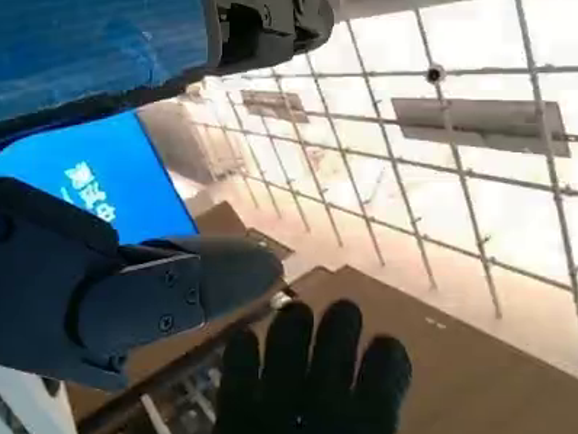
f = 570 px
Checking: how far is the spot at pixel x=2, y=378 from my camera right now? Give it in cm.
Approximately 101.5 centimeters
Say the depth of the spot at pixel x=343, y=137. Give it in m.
Approximately 4.775 meters
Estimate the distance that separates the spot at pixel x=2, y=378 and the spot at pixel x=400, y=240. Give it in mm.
Approximately 3889 millimeters
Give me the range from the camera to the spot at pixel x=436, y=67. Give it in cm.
Approximately 357.9 centimeters
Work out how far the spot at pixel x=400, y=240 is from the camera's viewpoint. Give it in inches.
Approximately 182.6 inches
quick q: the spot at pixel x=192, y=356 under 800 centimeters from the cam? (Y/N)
Y
